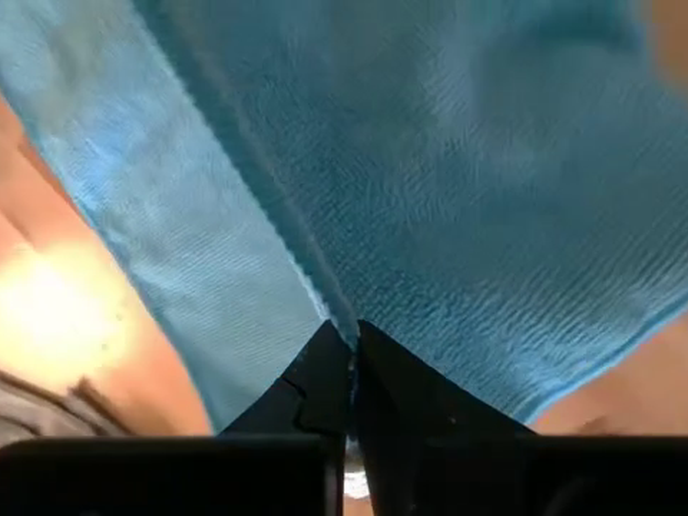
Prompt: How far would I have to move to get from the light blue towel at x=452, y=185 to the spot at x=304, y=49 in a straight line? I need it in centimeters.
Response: 7.1

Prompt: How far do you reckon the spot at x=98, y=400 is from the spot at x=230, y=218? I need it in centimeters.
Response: 16.6

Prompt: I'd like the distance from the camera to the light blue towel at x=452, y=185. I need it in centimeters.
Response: 16.3

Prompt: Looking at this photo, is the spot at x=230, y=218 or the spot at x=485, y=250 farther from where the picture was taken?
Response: spot at x=230, y=218

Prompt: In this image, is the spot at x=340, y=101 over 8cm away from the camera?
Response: Yes.

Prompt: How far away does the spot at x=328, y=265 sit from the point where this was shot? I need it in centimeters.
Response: 18.6

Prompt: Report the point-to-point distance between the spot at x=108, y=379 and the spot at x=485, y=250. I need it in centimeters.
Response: 22.8

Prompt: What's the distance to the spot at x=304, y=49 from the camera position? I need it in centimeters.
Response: 16.5

